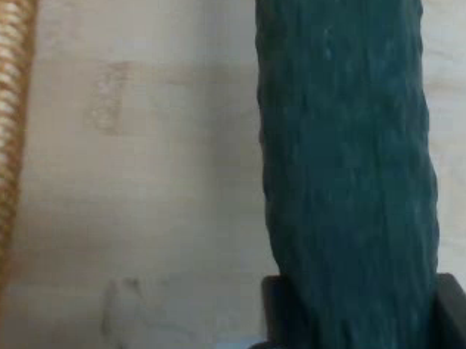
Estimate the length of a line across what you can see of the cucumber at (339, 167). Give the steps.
True span ≈ 3.4 cm
Opposite edges: (263, 173), (431, 161)
Span in pixels = √((431 − 263)² + (173 − 161)²) = 168 px
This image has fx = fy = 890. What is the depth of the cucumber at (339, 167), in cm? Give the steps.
Distance = focal length × true span ÷ span in pixels = 890 × 3.4 ÷ 168 = 18.0 cm
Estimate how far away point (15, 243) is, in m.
0.270
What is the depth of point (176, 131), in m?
0.274
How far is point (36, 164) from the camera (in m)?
0.275
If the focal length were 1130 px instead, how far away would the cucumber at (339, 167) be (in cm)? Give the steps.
Distance = focal length × true span ÷ span in pixels = 1130 × 3.4 ÷ 168 = 22.9 cm
